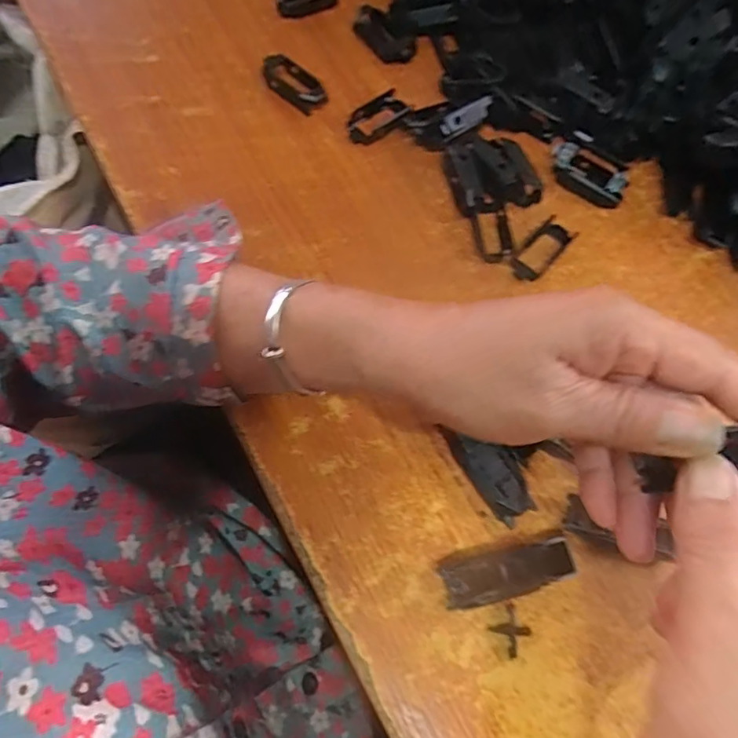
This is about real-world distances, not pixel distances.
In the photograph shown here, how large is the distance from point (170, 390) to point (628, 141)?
1.137 ft

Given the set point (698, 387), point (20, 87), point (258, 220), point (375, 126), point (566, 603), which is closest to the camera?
point (698, 387)

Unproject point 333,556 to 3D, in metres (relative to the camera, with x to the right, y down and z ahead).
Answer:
(-0.018, 0.093, 0.264)

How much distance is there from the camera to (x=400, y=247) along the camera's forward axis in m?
0.341

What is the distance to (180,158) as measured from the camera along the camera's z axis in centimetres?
34.7

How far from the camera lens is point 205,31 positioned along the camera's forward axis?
395 mm

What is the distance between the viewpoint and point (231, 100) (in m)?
0.376

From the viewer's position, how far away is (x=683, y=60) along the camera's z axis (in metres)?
0.393

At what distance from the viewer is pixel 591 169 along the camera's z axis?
377 mm

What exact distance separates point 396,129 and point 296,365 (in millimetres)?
227

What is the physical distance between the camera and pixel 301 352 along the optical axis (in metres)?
0.226

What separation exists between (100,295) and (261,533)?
249 mm

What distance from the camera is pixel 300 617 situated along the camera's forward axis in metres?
0.366

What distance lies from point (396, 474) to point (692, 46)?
38.5 cm

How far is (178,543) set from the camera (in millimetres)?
312

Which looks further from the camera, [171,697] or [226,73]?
[226,73]

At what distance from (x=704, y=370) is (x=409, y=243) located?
0.199m

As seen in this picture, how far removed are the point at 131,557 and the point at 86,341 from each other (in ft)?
0.393

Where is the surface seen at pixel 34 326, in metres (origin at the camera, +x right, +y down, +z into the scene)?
(-0.153, -0.019, 0.244)

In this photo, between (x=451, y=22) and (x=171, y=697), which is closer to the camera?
(x=171, y=697)

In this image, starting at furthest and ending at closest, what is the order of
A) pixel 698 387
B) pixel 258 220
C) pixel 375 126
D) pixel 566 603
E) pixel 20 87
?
1. pixel 20 87
2. pixel 375 126
3. pixel 258 220
4. pixel 566 603
5. pixel 698 387

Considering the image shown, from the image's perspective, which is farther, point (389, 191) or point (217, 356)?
point (389, 191)

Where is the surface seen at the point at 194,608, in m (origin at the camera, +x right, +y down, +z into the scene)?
(-0.102, 0.140, 0.310)
